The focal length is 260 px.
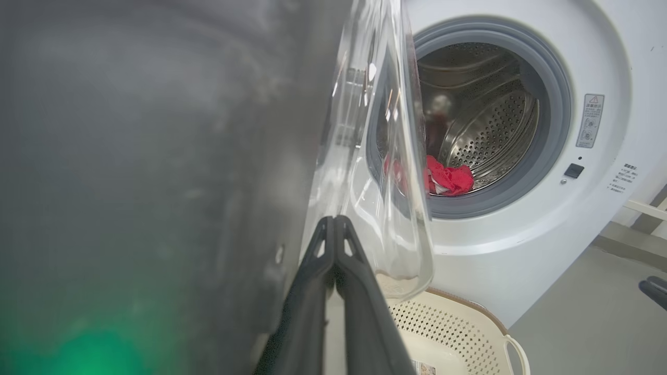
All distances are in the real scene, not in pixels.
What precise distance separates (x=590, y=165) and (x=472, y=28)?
293mm

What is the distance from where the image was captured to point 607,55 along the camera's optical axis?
1.070 feet

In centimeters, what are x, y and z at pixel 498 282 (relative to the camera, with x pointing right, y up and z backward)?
(34.6, -21.0, -52.1)

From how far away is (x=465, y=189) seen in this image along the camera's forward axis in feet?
1.765

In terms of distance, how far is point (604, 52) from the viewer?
327 millimetres

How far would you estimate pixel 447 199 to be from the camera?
0.530 meters

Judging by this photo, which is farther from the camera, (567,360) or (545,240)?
(567,360)

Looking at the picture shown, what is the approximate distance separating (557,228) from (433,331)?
1.150 feet

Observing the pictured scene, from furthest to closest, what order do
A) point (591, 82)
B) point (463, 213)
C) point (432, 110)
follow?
1. point (432, 110)
2. point (463, 213)
3. point (591, 82)

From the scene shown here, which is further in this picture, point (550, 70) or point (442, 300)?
point (442, 300)

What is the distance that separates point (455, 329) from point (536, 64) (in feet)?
1.823

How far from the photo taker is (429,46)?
39.0 centimetres

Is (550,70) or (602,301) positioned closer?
(550,70)

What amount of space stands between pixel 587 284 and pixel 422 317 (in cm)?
80.1

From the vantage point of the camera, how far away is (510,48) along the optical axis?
0.360 metres

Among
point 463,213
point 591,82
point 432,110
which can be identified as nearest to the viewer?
point 591,82

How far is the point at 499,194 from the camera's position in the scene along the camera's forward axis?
1.515ft

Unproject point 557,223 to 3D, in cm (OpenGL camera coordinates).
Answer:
(39.6, -7.4, -43.4)

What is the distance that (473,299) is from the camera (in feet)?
1.836

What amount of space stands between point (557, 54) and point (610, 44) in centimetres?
6.4

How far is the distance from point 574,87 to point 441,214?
0.962ft

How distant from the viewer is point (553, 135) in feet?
1.286

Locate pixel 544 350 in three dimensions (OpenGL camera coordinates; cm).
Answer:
(55.6, -44.3, -63.2)
